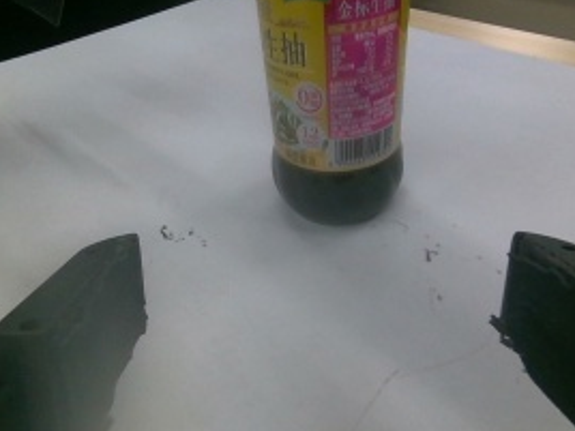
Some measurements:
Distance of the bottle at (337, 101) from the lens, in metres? ~0.186 m
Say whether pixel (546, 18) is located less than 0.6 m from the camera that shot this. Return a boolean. false
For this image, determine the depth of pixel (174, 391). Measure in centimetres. ~16.9 cm
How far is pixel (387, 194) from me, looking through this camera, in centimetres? ~22.4 cm
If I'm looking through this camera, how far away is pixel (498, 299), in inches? ~7.4 in
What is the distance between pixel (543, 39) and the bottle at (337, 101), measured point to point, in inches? ~14.0 in
